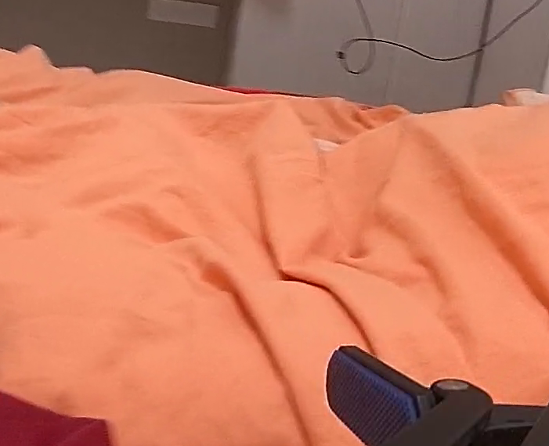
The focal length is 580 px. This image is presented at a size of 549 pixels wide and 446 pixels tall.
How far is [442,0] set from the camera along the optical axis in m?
1.59

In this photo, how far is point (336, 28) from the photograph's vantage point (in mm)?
1591

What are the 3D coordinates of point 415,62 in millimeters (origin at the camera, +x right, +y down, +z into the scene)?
(434, -468, 1655)

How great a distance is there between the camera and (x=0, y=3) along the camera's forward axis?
6.259 ft

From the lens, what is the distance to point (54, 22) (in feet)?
6.48

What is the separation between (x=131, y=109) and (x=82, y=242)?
0.719 ft

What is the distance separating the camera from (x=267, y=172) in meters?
0.42

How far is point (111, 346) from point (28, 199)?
0.17m

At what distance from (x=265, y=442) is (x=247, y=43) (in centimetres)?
149.5

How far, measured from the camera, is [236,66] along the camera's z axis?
1.61 metres

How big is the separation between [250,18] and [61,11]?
0.85 metres

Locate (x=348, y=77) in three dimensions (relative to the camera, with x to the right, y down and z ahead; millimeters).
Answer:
(224, -416, 1651)

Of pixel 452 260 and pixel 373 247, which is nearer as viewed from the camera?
pixel 452 260

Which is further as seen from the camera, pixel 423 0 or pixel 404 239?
pixel 423 0

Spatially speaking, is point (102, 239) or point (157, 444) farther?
point (102, 239)

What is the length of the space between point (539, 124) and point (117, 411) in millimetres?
374

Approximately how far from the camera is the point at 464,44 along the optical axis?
164.8 cm

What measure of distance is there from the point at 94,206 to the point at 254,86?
1324 millimetres

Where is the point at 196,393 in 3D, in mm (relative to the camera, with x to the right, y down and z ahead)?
(-29, 67, 222)

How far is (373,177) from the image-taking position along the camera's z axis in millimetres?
454

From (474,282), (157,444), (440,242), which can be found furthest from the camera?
(440,242)

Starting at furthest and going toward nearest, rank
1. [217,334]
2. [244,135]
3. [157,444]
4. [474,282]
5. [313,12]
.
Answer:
[313,12] > [244,135] > [474,282] > [217,334] > [157,444]

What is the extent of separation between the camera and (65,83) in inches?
38.60
